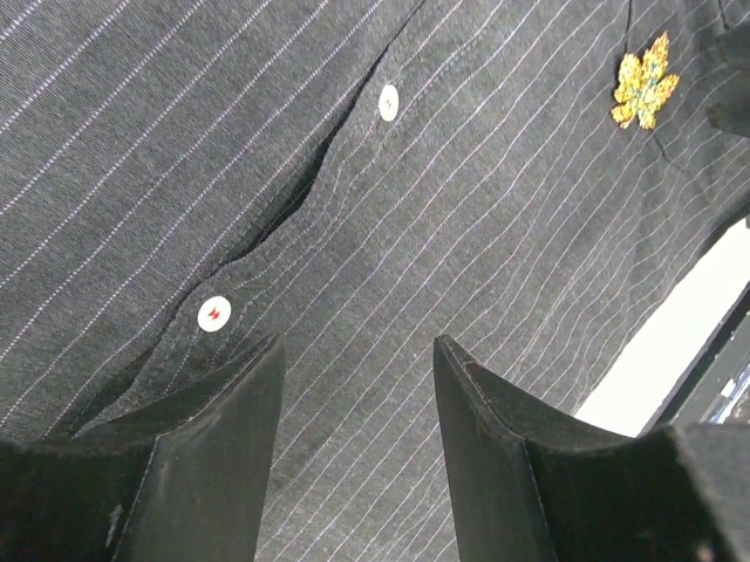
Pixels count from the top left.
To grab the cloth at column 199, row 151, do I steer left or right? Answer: Left.
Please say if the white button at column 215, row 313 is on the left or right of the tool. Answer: Left.
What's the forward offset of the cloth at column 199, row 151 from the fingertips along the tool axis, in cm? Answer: About 3.6 cm.
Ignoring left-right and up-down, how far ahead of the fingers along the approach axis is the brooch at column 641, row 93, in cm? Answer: About 13.6 cm.
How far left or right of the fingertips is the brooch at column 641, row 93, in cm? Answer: 13.7 cm right.
